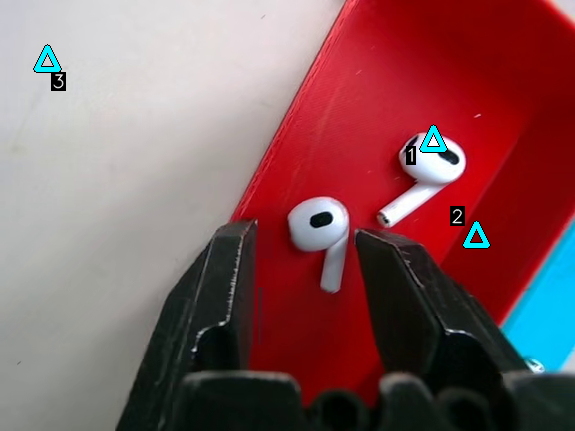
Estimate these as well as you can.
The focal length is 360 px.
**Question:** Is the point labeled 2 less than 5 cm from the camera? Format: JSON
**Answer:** {"result": false}

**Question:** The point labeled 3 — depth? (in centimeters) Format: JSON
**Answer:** {"result_cm": 9.5}

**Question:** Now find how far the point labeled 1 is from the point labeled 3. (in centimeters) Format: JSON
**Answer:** {"result_cm": 11.2}

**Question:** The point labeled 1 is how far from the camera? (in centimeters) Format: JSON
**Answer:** {"result_cm": 10.7}

